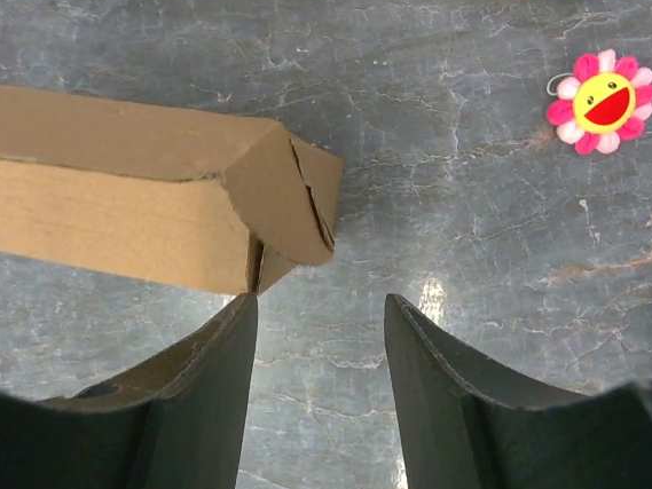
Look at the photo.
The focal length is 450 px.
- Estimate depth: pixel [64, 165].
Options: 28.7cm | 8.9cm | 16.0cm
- 16.0cm
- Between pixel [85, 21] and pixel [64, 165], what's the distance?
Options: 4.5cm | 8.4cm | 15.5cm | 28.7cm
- 28.7cm
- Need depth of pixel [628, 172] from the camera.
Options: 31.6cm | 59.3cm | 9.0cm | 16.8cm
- 31.6cm
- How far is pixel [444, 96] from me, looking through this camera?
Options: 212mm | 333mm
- 333mm
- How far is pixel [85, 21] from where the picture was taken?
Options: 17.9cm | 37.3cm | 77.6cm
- 37.3cm
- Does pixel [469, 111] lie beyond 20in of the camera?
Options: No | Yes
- No
